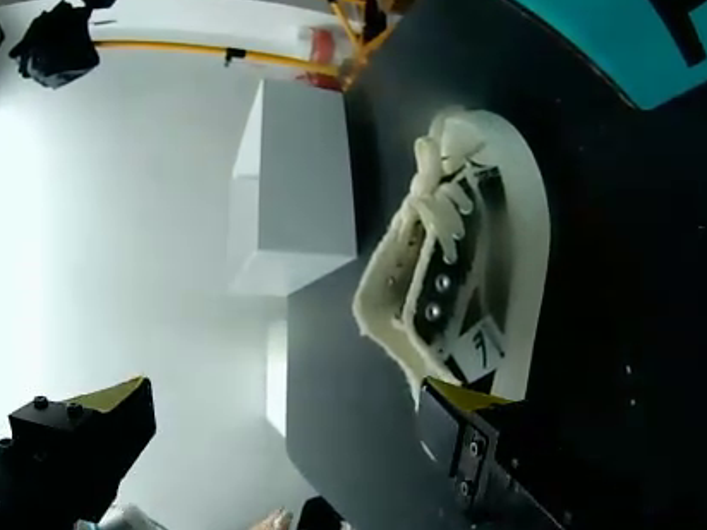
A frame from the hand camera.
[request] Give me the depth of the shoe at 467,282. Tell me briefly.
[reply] Looks like 0.22 m.
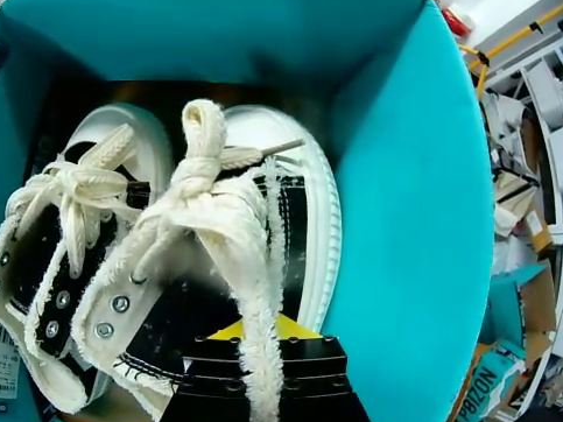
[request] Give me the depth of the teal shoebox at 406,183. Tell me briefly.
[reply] Looks like 0.10 m.
